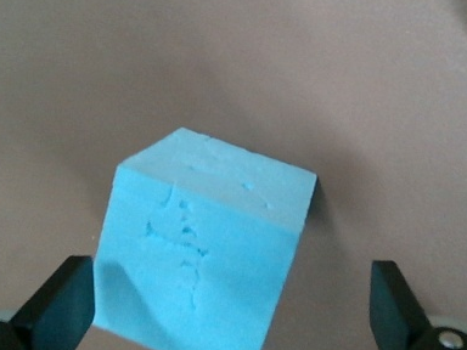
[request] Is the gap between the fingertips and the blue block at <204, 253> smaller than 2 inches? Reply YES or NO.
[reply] YES
